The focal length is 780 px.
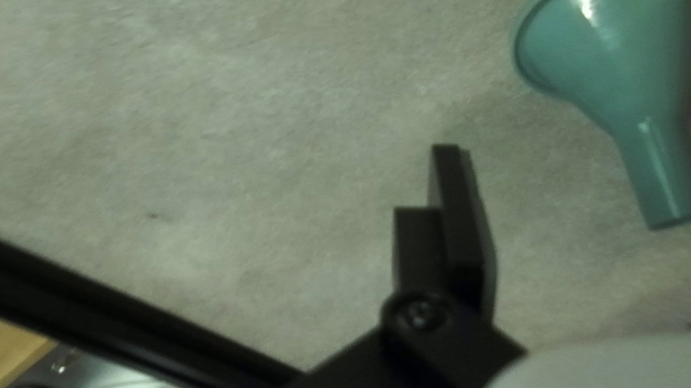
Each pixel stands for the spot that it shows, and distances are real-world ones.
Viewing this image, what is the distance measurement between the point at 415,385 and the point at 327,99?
143mm

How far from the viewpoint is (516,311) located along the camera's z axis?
32.1 centimetres

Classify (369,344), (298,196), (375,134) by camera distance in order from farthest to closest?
(298,196), (375,134), (369,344)

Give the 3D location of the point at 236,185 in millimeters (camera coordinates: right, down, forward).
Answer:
(-37, -3, 266)

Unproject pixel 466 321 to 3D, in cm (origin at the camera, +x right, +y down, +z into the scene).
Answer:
(1.6, 1.7, 10.6)

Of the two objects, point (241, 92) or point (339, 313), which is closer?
point (241, 92)

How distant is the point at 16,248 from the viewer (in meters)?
0.294

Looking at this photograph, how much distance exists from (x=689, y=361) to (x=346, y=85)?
0.163 m

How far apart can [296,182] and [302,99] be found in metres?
0.038

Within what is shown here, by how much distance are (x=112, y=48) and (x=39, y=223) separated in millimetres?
92

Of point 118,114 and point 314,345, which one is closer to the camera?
point 118,114

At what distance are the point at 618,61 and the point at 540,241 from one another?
105 millimetres

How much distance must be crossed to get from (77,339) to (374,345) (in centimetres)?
23.3

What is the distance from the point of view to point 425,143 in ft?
0.815

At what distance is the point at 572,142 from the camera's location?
0.247 meters

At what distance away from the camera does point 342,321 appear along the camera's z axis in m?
0.330

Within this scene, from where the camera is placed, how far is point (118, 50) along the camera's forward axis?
222mm

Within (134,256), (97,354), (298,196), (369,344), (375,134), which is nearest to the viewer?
(369,344)

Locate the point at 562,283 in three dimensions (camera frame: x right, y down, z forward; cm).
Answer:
(8.5, 3.5, 30.6)

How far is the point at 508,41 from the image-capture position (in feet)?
0.709

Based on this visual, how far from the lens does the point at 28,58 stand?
22.5 centimetres

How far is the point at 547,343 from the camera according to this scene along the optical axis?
0.339 m

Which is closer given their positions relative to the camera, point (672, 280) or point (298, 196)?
point (298, 196)
